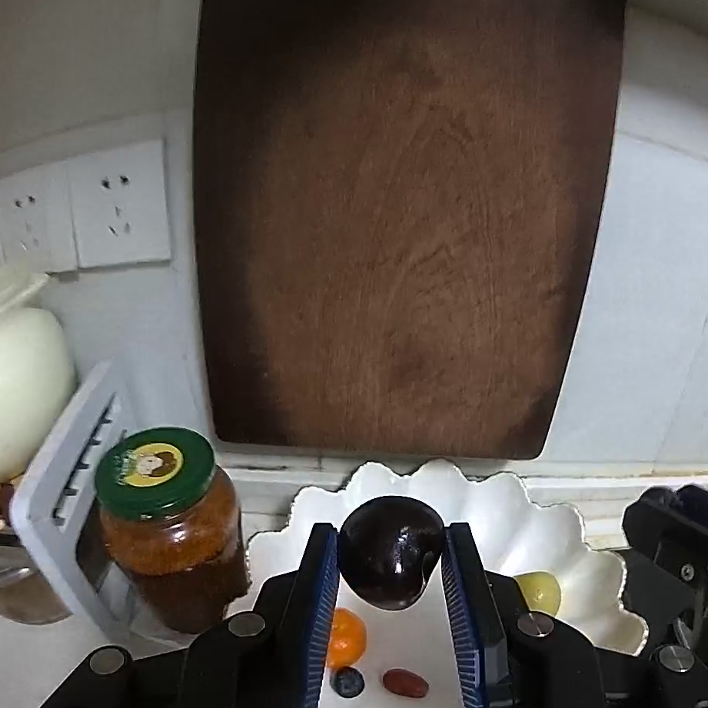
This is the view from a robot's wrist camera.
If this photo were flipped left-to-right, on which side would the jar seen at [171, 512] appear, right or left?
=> right
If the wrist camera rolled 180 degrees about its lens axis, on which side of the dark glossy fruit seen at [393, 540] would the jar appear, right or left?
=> right
